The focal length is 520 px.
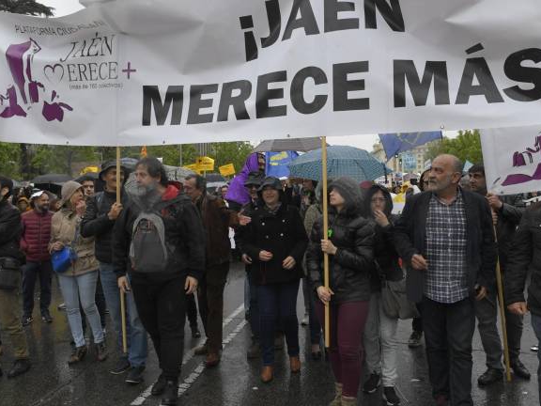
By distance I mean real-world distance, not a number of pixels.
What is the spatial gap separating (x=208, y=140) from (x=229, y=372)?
7.96 feet

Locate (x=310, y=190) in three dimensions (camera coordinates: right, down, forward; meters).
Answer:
(0.61, -0.19, 7.90)

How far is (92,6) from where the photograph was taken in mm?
4881

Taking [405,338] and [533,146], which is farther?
[405,338]

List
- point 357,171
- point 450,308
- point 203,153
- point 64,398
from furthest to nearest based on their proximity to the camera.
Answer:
1. point 203,153
2. point 357,171
3. point 64,398
4. point 450,308

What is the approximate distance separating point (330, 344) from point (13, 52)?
13.4 feet

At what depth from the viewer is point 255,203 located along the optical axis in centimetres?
538

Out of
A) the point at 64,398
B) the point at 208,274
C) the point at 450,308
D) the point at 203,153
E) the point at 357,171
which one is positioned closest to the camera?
the point at 450,308

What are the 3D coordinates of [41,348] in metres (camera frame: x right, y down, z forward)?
(-2.77, 1.76, 6.34)

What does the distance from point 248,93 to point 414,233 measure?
1.79 meters

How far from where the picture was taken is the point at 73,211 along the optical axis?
6083 millimetres

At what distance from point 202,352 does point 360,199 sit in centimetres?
280

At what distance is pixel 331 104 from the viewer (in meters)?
4.10

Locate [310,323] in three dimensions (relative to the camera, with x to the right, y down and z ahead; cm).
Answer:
(45, 137, 587)

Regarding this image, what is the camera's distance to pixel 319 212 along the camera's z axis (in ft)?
17.8

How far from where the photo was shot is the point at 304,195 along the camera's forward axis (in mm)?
8341

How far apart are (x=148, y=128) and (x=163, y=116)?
7.3 inches

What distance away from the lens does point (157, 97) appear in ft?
15.6

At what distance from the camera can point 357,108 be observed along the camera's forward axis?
4.06 meters

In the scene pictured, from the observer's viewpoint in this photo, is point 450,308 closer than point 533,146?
Yes

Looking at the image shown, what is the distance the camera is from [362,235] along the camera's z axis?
13.7ft

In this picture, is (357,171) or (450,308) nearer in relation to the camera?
(450,308)

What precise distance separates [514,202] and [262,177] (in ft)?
30.9
